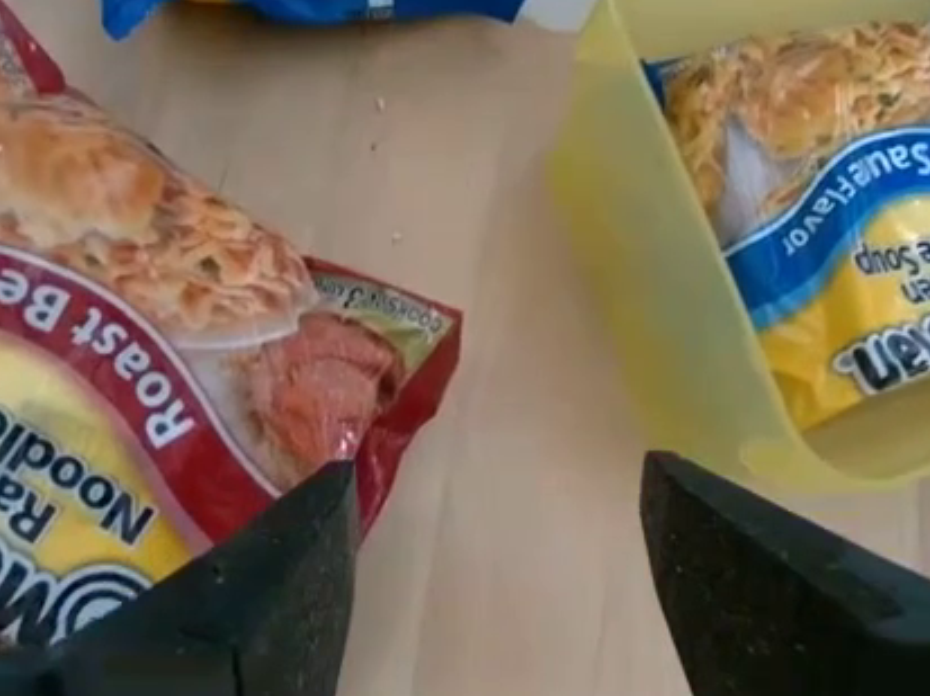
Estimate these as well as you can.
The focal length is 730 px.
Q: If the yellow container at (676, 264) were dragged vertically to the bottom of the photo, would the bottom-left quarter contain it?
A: No
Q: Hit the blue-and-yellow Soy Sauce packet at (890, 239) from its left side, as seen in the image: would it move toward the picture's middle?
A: No
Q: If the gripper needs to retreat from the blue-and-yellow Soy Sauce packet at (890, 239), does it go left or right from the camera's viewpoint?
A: Left
